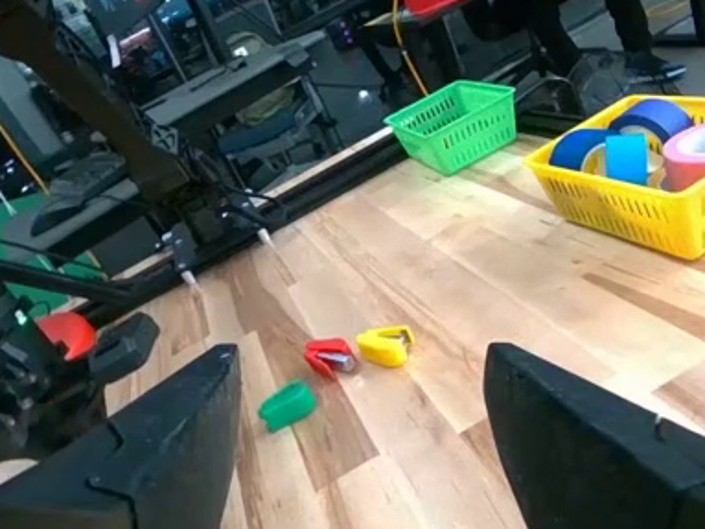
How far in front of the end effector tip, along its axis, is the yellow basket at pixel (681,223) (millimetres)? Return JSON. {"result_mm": 239}
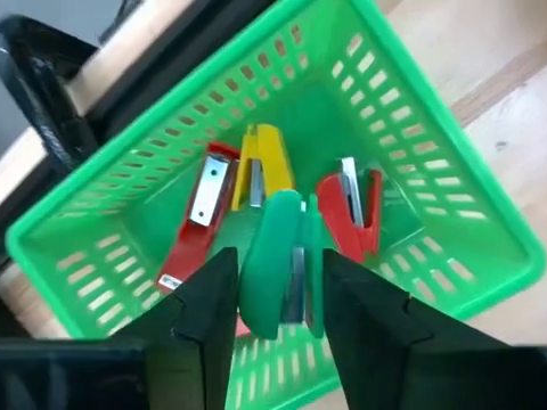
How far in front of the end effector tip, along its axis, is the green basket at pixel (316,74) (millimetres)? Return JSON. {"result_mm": 74}
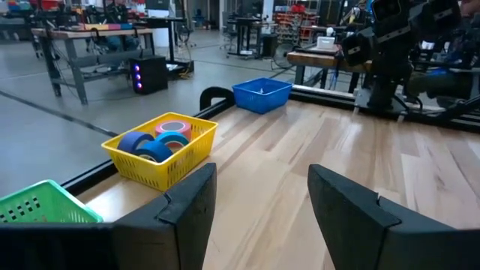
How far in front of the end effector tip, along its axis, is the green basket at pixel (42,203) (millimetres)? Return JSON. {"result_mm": 123}
